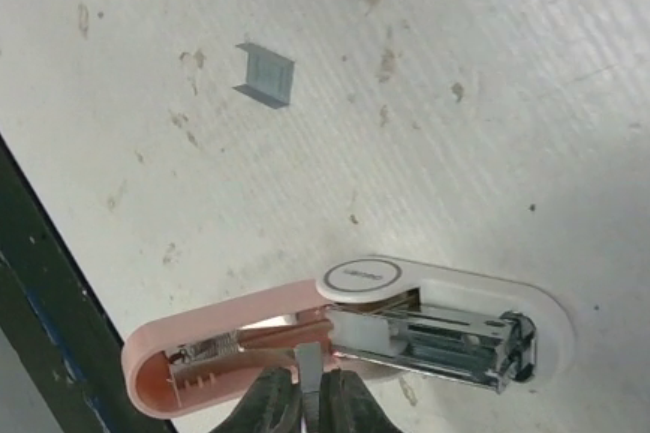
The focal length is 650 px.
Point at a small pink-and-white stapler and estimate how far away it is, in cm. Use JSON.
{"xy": [399, 315], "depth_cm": 17.1}
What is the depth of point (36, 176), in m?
0.309
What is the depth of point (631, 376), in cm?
15.2
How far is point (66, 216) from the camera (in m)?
0.305
